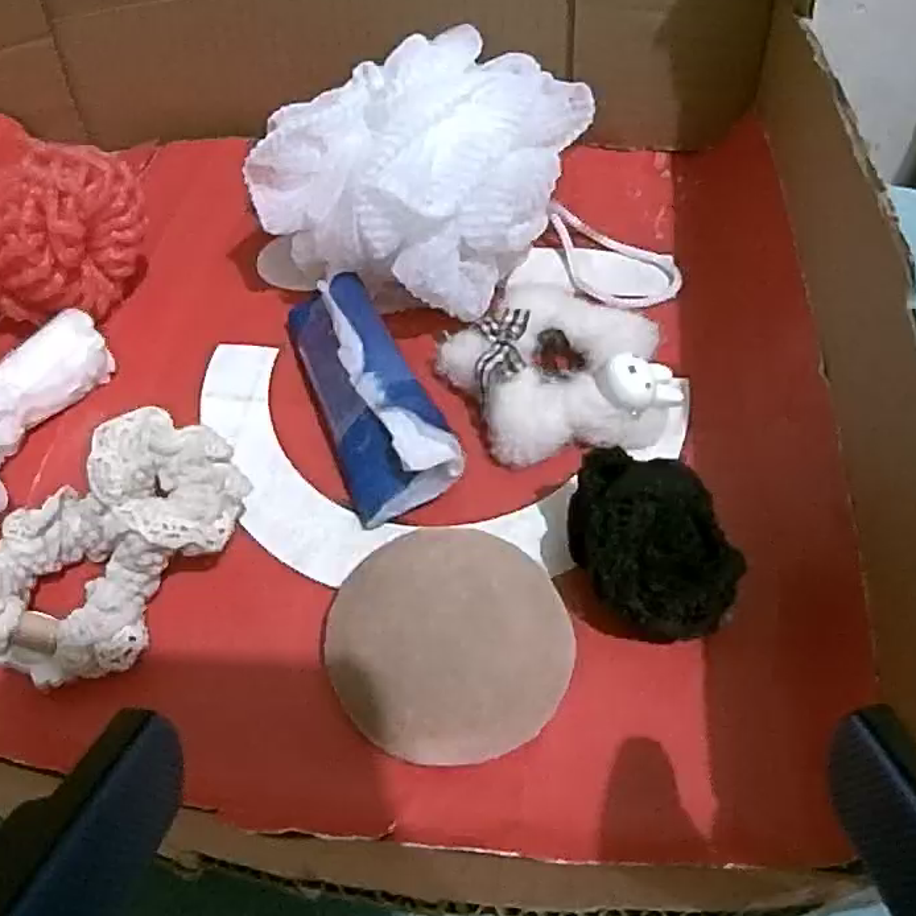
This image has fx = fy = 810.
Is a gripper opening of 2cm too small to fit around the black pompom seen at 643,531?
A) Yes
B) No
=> A
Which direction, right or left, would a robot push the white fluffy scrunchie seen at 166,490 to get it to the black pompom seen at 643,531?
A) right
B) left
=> A
